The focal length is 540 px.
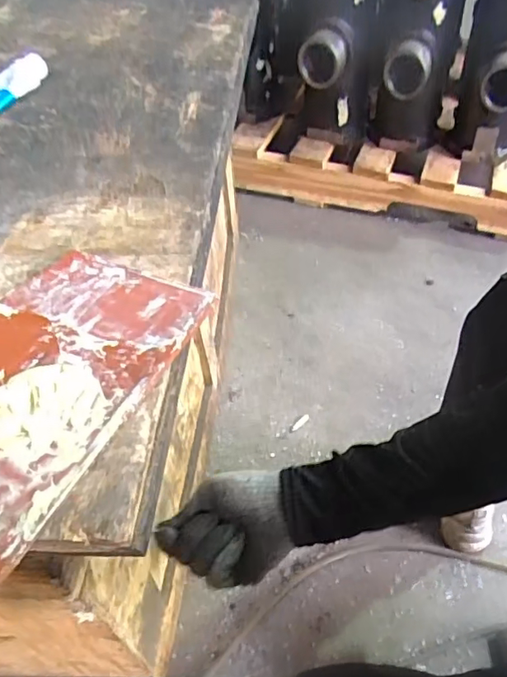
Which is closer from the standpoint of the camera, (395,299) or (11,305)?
(11,305)

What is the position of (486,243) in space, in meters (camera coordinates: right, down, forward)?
(0.596, -0.234, 1.388)

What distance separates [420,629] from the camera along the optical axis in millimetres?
745

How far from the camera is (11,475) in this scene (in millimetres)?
397

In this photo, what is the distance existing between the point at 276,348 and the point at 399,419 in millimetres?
304

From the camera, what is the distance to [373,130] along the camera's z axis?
60.41 inches

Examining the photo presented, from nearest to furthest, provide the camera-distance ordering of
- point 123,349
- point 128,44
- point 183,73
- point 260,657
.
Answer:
point 123,349
point 260,657
point 183,73
point 128,44

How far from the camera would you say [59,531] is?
1.217ft

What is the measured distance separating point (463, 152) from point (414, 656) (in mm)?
1178

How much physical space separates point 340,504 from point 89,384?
222 millimetres

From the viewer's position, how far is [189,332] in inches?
19.44

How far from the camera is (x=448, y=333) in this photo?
117.4 cm

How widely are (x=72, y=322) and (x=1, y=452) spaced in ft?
0.447

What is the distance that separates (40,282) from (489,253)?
1.139 metres

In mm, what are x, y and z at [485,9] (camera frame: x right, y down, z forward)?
(484, -654, 1213)

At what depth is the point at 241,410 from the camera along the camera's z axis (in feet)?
3.520

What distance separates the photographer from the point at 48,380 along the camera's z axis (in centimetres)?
45.4

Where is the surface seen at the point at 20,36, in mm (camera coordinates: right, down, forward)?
(-332, -426, 978)

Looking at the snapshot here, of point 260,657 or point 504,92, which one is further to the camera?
point 504,92

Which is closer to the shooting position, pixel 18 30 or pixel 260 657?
pixel 260 657

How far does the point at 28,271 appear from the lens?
574 mm

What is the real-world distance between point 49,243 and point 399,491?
1.377 ft

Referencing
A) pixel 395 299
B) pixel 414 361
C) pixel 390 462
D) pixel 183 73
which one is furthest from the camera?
pixel 395 299
